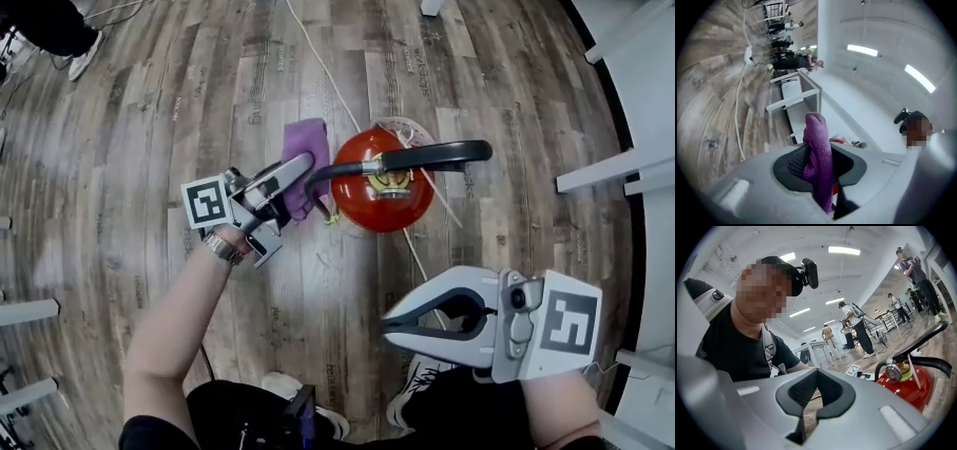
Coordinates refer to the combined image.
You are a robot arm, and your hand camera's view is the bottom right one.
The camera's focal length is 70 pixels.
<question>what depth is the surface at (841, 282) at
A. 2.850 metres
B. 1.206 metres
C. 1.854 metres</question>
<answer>A.</answer>
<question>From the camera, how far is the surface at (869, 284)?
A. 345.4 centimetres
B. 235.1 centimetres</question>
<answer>B.</answer>
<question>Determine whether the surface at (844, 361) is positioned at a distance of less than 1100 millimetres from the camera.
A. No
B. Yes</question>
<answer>A.</answer>
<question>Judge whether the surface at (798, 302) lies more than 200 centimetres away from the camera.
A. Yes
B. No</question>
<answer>A.</answer>
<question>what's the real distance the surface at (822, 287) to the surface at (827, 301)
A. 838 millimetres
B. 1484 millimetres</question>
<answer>A.</answer>
